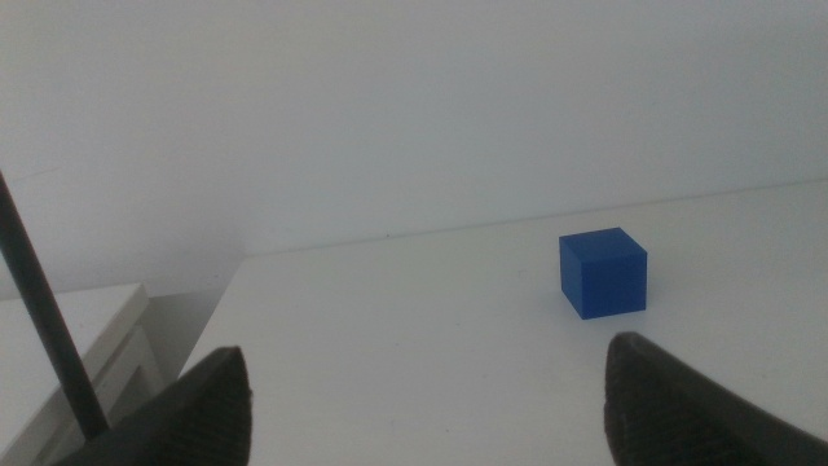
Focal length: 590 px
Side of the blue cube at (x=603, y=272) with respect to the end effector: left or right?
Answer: Confirmed: right.
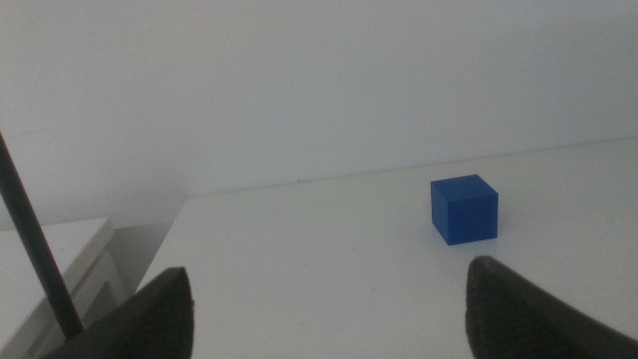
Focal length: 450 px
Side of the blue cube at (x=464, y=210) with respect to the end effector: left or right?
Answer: Confirmed: right.
